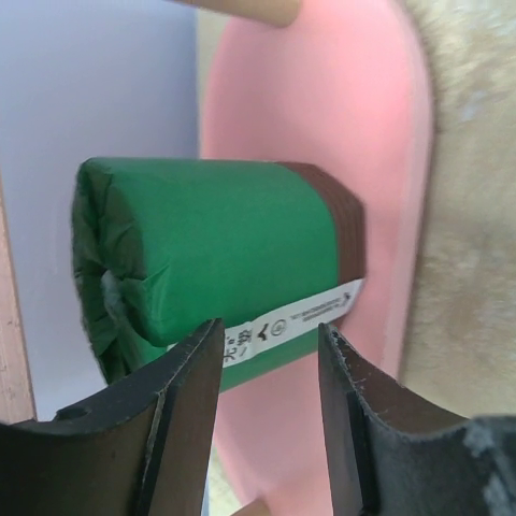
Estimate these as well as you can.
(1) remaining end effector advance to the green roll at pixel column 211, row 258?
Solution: 1.4 cm along the approach axis.
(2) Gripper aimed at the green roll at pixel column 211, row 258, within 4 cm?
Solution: yep
